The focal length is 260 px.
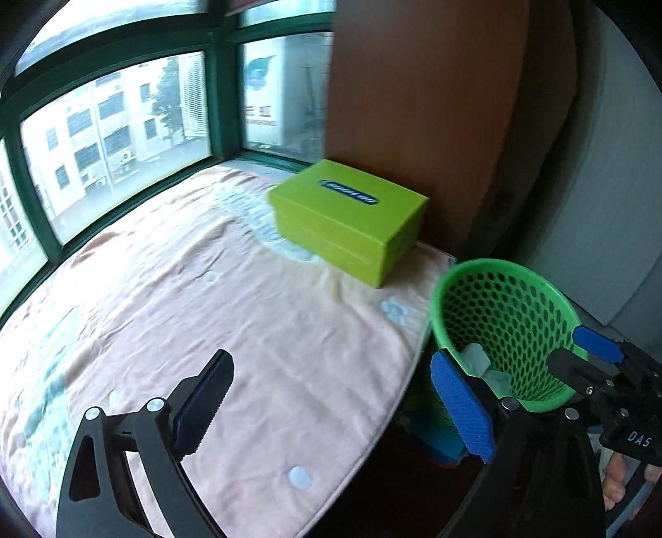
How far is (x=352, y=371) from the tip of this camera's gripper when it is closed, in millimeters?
154

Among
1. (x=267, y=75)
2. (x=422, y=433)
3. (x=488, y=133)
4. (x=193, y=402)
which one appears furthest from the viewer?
(x=267, y=75)

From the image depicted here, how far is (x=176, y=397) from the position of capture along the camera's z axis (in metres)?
0.07

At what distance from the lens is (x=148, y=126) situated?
0.46 meters

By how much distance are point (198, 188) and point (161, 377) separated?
50.2 cm

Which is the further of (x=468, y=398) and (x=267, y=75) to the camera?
(x=267, y=75)

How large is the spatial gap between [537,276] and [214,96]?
911 mm

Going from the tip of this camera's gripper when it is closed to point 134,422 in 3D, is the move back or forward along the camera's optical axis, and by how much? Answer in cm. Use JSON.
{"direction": "back", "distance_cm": 7.8}

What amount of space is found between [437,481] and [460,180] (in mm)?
548

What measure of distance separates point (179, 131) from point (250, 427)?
30.47 inches

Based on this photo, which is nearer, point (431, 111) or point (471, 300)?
point (431, 111)

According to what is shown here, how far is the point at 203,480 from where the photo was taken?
0.17 metres

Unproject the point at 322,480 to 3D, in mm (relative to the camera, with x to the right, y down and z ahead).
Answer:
(-8, 187, 186)

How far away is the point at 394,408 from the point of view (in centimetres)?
23.9

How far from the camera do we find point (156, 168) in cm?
55.8

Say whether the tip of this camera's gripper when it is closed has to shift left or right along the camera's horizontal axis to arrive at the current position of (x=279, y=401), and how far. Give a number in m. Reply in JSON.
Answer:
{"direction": "left", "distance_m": 0.053}

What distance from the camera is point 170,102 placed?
0.47 meters

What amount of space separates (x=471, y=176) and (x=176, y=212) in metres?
0.58

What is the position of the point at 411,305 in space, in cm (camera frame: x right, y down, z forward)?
(11.2, 3.3, 33.7)

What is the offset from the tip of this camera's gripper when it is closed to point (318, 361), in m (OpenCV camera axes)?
(-0.013, 0.055, 0.146)

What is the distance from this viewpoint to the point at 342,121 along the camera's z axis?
0.37 meters

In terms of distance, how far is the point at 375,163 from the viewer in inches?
15.54

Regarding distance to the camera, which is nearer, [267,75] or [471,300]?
[471,300]

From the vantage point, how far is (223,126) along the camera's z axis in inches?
24.95

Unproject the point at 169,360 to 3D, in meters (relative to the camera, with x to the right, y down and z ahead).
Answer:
(-0.200, 0.098, 0.260)

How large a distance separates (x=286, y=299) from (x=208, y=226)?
9.72 inches

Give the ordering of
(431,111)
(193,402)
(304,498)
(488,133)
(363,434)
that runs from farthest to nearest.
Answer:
(431,111), (488,133), (363,434), (304,498), (193,402)
